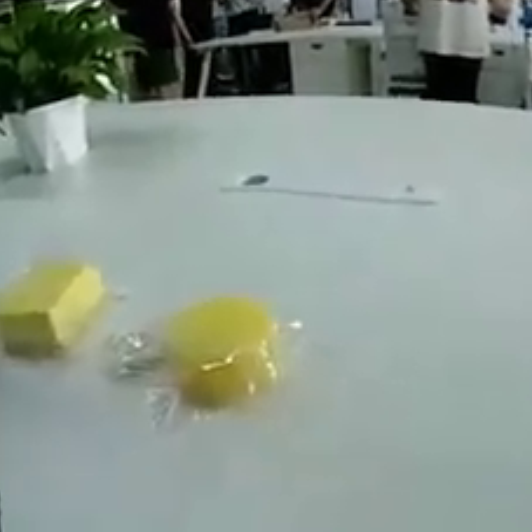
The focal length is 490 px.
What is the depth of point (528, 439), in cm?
27.0
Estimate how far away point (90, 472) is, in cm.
27.6
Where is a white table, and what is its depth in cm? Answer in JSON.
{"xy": [521, 359], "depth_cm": 33.2}
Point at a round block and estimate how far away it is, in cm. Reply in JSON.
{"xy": [221, 350], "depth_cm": 31.7}
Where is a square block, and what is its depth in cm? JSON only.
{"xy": [50, 308], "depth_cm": 36.5}
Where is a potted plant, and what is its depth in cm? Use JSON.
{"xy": [41, 78], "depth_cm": 72.5}
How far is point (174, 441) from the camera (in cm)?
29.7
